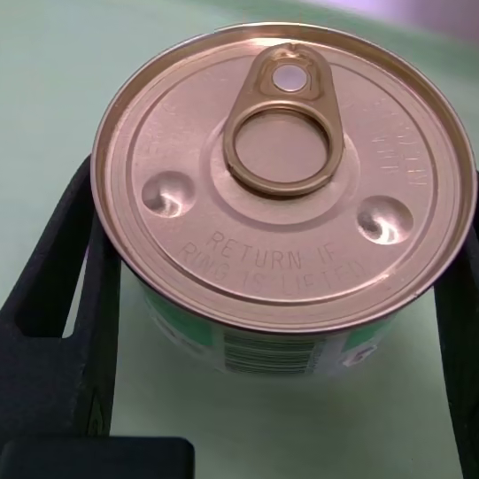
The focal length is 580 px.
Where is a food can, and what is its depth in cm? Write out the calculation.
Pixel: (287, 179)
Edge pixels: (139, 70), (407, 303)
Apparent size = √((407 − 139)² + (303 − 70)²) = 355 px
Real size ≈ 6.4 cm
Distance = focal length × real size ÷ apparent size = 580 × 6.4 ÷ 355 = 10.5 cm
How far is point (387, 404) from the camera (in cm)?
13.6
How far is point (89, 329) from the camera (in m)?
0.08
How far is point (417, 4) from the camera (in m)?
0.23
